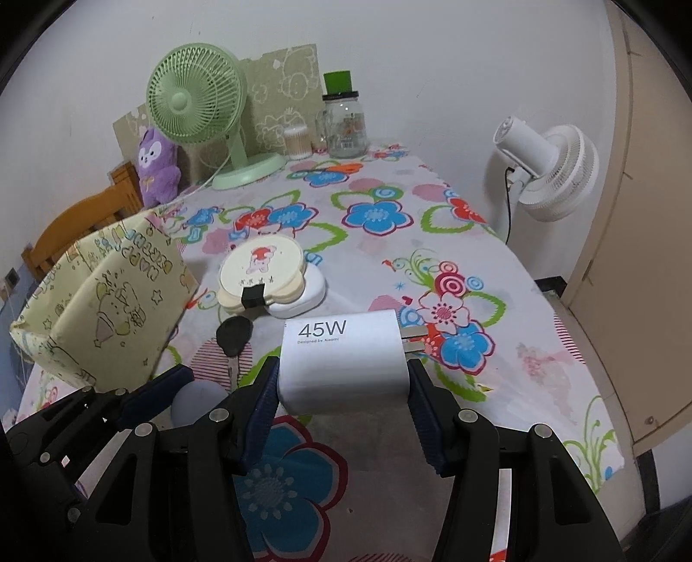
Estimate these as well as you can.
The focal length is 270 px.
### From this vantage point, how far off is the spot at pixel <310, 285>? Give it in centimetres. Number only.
19.8

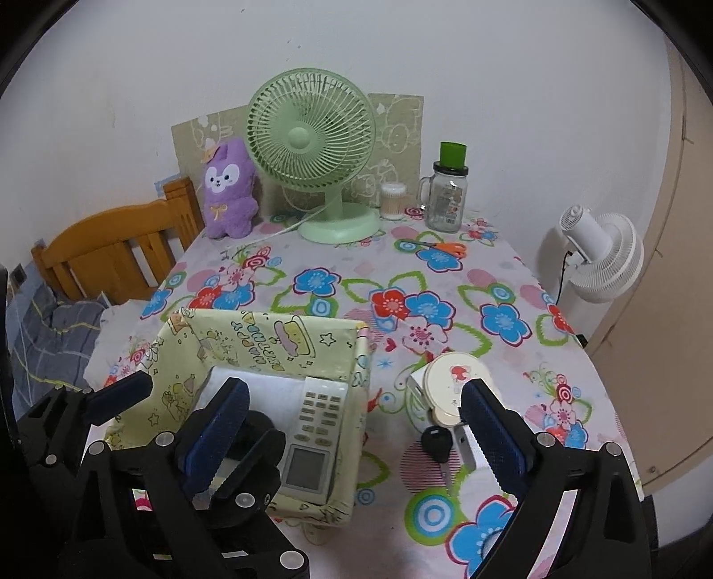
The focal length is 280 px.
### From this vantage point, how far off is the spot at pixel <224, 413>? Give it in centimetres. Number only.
8.7

